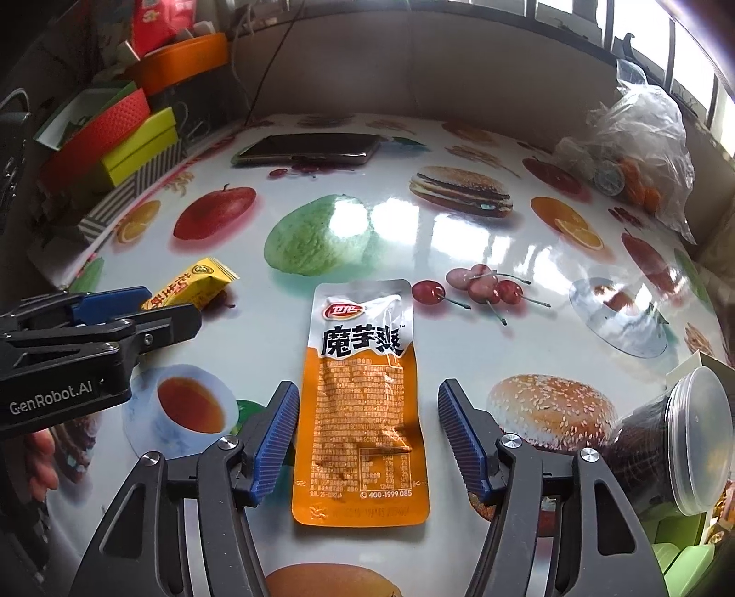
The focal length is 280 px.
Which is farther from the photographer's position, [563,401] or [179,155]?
[179,155]

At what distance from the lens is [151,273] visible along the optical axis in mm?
177

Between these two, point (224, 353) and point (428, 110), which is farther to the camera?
point (428, 110)

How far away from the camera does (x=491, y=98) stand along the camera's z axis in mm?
312

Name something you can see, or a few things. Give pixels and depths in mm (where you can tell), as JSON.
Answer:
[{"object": "clear plastic bag", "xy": [639, 156]}, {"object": "lidded jar", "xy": [675, 441]}, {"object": "orange-and-white konjac snack pouch", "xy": [363, 404], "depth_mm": 113}]

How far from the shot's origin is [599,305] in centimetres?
14.7

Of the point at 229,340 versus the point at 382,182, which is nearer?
the point at 229,340

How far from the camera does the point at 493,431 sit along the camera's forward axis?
3.19 inches

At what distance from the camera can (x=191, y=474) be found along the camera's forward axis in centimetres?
6.2

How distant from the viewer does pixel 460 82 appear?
0.312 meters

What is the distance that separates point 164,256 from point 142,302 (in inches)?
2.49

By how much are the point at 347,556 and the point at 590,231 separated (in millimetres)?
300

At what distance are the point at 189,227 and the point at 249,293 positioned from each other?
11.6cm

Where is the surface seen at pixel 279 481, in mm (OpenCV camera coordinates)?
(-37, 71, 101)

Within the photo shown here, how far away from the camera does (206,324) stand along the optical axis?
0.485ft

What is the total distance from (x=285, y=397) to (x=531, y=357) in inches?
4.80

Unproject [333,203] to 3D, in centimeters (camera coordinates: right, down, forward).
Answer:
(-2.6, -8.6, 21.0)

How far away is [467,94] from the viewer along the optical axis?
0.323 m
